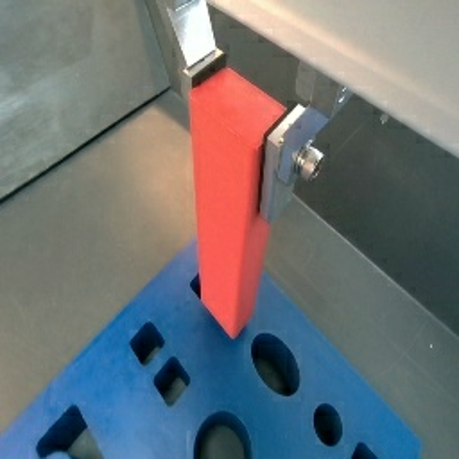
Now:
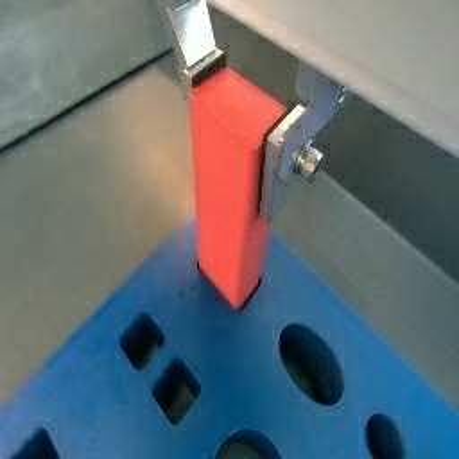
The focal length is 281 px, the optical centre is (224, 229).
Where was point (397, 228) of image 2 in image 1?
[355, 243]
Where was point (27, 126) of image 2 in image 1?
[48, 162]
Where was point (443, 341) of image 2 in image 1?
[387, 336]
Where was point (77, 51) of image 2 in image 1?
[89, 97]
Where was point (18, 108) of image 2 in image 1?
[41, 148]
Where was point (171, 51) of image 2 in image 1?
[168, 88]
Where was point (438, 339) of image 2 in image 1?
[383, 334]
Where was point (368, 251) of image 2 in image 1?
[330, 263]
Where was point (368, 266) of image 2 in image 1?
[329, 275]
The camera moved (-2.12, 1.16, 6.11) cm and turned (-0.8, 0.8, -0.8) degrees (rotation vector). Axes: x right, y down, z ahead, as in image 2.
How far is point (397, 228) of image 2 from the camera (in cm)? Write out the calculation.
Match in image 1: (355, 243)
Lens distortion: small
Corrected for the turn = (355, 243) rotated by (0.8, -0.8, 0.8) degrees = (350, 241)
Disparity in x = 350 - 397 = -47 px
Pixels from centre = 350 - 224 = 126 px
Depth = (focal length * move right - pixels from centre * move ahead) / disparity = (281 * (-2.12) - 126 * 6.11) / (-47) = (-595.72 - 769.86) / (-47) = -1365.58 / (-47) = 29.1 cm
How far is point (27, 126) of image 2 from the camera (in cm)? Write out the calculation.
Match in image 1: (48, 162)
Lens distortion: small, but non-square pixels can throw off triangulation
Depth by eye ~ 32.0 cm
